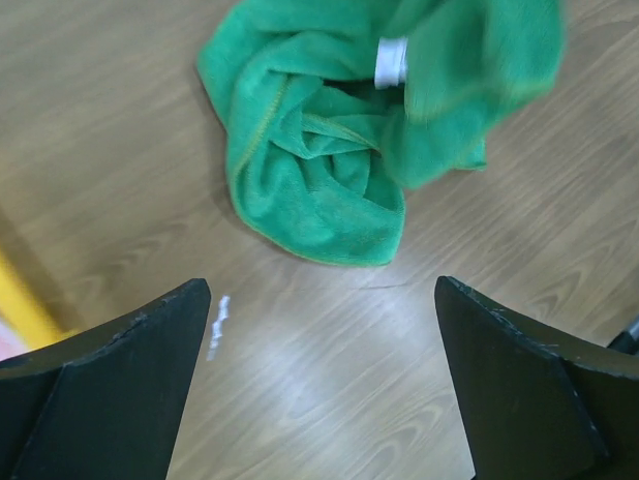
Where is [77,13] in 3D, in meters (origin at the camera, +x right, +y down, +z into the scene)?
(-0.171, -0.159, 0.283)

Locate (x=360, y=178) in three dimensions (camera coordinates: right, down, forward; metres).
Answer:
(0.031, -0.048, 0.316)

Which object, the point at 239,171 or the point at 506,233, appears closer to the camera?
the point at 239,171

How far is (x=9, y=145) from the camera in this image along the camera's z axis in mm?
268

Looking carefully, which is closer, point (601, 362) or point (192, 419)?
point (601, 362)

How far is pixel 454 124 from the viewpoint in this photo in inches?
9.34

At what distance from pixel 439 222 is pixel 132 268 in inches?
9.53

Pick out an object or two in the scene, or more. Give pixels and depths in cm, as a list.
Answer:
- plush green cloth towel [311, 165]: 30.3 cm

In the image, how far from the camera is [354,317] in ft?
1.045

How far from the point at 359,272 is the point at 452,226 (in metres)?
0.094

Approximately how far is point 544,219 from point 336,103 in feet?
0.735

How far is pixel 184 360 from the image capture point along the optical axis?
0.124 meters

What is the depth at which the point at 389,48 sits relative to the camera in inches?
9.58

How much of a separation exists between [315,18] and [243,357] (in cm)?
24.2

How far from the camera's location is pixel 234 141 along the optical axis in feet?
0.911

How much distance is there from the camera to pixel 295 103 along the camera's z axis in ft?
0.927

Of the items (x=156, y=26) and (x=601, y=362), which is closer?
(x=601, y=362)

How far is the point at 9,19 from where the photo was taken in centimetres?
27.3
